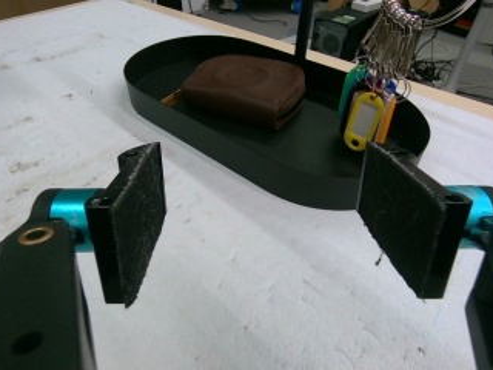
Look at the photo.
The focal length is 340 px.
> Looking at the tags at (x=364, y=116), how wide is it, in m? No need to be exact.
Best guess: 0.02 m.
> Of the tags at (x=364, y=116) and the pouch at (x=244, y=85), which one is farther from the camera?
The pouch is deeper.
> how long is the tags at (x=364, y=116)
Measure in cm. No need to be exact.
Best guess, 5 cm.
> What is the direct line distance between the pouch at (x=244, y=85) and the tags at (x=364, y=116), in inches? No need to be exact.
Just about 4 in.
